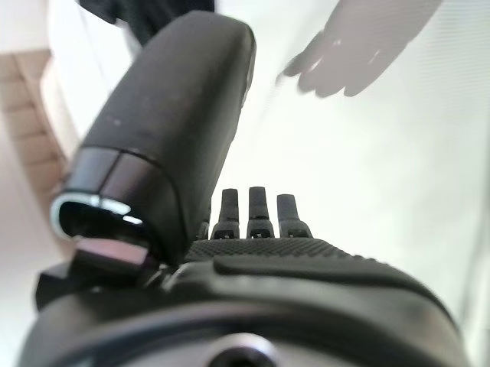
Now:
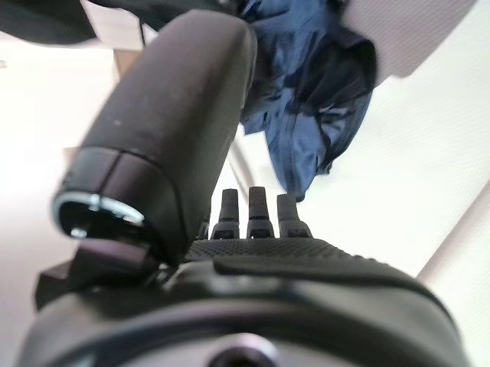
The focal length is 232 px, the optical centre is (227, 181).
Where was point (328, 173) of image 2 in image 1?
hidden
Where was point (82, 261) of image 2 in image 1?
on the gripper
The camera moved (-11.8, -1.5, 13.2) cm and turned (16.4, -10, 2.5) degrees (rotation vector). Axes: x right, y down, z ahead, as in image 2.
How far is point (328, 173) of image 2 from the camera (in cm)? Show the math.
Match in image 1: hidden, so can't triangulate
Depth ≈ 30.7 cm
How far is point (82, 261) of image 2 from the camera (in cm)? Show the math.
Match in image 1: it moves with the camera, so can't triangulate
Depth ≈ 5.0 cm
